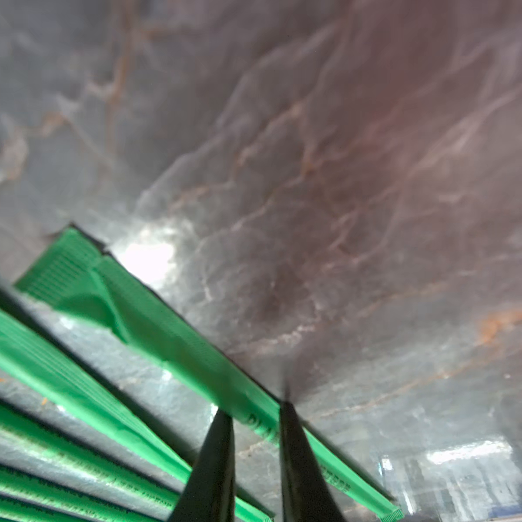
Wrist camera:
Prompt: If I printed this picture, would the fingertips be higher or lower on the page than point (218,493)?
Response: higher

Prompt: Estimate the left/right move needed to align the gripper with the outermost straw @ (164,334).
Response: 23 mm to the left

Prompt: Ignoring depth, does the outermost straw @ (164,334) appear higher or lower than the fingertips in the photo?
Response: higher

